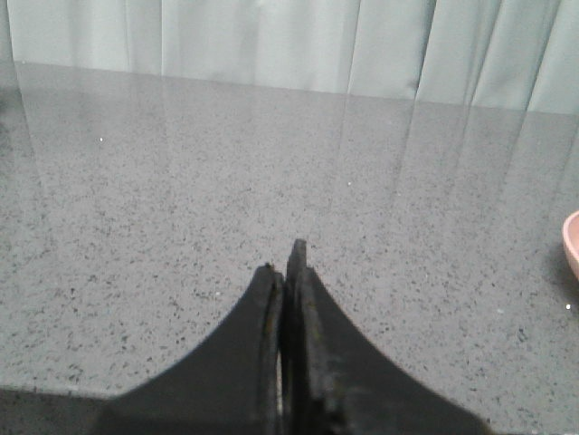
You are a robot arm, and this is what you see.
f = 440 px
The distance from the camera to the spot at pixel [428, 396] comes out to 6.3 centimeters.
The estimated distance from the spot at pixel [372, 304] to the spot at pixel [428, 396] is 19.0 centimeters.
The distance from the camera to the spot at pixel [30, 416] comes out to 18.2 centimeters.
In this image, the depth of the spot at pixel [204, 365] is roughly 7.0 centimeters.
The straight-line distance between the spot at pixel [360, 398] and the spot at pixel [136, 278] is 21.5 centimeters.
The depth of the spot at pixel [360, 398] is 6.1 centimeters.
